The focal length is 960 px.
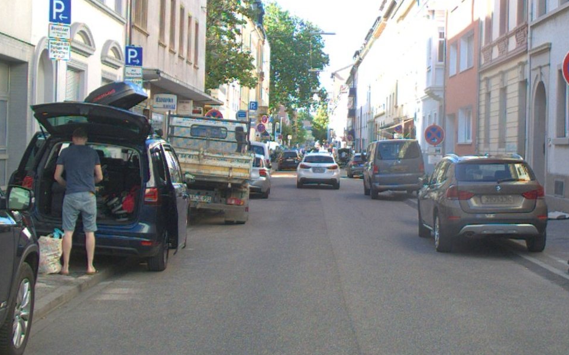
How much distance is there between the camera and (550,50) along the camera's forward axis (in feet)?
80.3

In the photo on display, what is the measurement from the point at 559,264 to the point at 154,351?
25.8 feet

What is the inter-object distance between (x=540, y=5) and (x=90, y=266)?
17860 millimetres

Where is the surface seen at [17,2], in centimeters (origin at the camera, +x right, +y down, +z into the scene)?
(-515, -323, 1858)

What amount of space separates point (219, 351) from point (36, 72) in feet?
45.3

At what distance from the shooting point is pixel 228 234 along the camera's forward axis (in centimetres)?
1779

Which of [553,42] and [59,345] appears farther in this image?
[553,42]

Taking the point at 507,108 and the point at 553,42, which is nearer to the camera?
the point at 553,42

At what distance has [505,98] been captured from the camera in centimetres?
3100

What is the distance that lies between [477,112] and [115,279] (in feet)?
81.1

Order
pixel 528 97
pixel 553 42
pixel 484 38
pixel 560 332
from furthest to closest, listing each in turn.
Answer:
pixel 484 38, pixel 528 97, pixel 553 42, pixel 560 332

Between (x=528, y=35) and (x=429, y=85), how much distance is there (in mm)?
17634

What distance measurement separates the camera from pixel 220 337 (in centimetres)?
796

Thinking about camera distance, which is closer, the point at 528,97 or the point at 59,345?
the point at 59,345

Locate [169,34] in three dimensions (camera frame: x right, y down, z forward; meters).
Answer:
(-4.53, -5.39, 37.84)

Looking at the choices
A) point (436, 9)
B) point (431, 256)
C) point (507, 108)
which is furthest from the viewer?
point (436, 9)

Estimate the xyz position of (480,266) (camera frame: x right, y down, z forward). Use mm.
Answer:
(2809, 1223, 13626)

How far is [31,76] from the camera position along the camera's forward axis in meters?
19.8

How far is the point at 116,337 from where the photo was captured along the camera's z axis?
808cm

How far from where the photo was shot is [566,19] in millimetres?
23012

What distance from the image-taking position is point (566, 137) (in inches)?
895

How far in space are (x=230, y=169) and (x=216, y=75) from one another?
38860 mm

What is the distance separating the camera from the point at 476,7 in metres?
35.3
